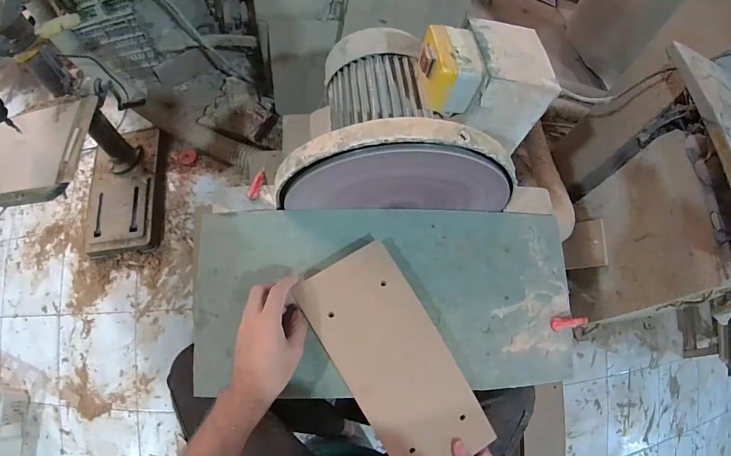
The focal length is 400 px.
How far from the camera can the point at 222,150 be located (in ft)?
3.79

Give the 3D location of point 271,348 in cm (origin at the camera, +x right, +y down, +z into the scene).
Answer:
(-9.5, 12.2, 38.3)

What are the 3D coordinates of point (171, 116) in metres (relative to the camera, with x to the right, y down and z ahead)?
(-0.631, -0.403, 1.197)

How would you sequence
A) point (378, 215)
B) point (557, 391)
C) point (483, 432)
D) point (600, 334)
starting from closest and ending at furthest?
point (483, 432)
point (378, 215)
point (557, 391)
point (600, 334)

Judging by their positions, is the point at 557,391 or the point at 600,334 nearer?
the point at 557,391

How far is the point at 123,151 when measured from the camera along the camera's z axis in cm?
103.1

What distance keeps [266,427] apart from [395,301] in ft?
1.08

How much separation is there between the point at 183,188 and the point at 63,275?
1.641 ft

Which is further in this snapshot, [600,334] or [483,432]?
[600,334]

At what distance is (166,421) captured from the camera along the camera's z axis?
90.5 cm

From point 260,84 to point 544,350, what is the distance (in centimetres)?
117.5

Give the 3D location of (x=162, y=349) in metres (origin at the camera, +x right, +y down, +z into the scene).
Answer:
(-0.572, 0.335, 0.982)

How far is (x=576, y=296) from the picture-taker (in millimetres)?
1118

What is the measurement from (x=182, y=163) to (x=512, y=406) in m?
1.15

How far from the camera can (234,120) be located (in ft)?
3.88

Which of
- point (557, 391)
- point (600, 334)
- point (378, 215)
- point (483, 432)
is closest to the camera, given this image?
point (483, 432)

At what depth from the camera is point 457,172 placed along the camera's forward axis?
45.1cm

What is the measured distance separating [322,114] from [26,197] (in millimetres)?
633

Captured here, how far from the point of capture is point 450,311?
491 mm

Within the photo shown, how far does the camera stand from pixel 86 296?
994 mm

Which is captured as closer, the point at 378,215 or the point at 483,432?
the point at 483,432

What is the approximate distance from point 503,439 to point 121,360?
1.01m

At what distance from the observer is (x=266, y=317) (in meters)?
0.40
